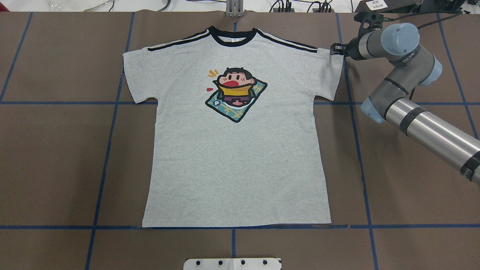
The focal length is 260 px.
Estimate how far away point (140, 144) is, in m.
0.843
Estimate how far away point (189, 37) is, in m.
0.985
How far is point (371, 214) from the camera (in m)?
0.772
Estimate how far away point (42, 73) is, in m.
0.931
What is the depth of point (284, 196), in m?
0.774
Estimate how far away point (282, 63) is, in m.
0.950
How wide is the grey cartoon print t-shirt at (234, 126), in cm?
52.9
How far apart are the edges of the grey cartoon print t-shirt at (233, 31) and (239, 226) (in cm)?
69.9
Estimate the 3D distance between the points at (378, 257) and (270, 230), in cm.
31.0
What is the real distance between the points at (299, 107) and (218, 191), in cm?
38.7
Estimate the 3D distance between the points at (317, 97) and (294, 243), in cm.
47.9
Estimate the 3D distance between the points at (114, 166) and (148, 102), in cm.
23.5
